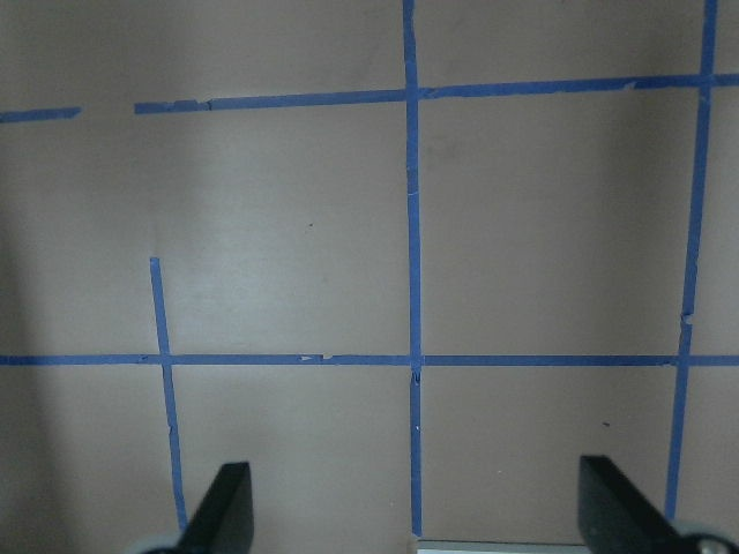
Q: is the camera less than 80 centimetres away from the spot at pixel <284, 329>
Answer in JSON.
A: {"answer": true}
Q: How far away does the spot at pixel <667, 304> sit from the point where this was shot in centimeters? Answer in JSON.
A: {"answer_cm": 47.2}
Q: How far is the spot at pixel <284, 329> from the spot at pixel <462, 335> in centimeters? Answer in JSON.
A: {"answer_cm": 16.8}
